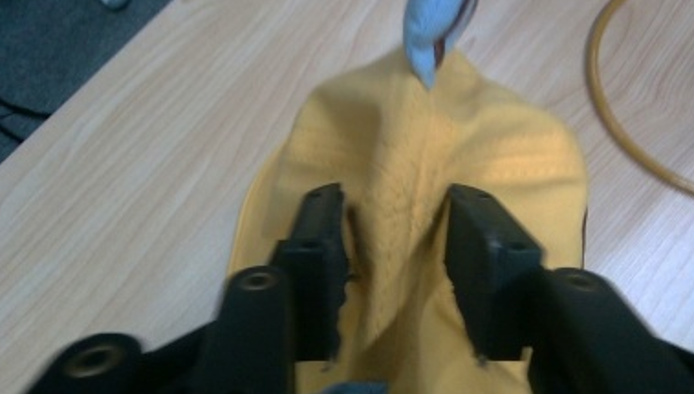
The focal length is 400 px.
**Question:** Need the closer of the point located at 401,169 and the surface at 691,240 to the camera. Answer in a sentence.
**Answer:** I'd say the point located at 401,169.

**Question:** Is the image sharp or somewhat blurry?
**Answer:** Somewhat blurry.

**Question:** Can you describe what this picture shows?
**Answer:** A black robotic gripper is positioned over a piece of yellow fabric on a light wood-grain surface, with a blue object touching the fabric's far end.

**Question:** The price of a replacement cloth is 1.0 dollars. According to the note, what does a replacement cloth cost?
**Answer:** A replacement cloth costs 1.0 dollars.

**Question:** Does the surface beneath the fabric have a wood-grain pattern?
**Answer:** Yes, it does.

